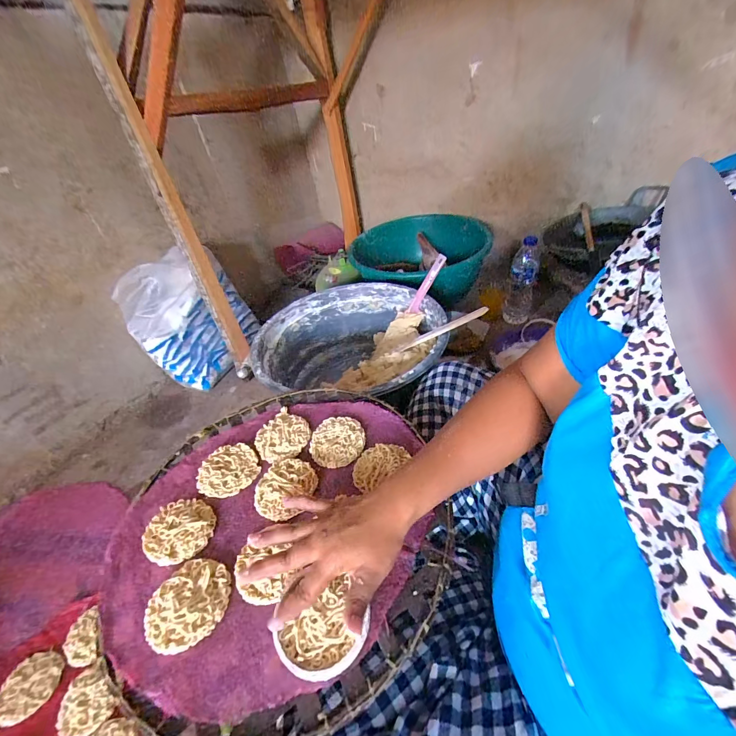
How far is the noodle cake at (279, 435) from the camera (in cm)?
49.5
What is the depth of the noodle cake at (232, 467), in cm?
46.2
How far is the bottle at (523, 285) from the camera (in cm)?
91.2
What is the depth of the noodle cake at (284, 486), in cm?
43.3
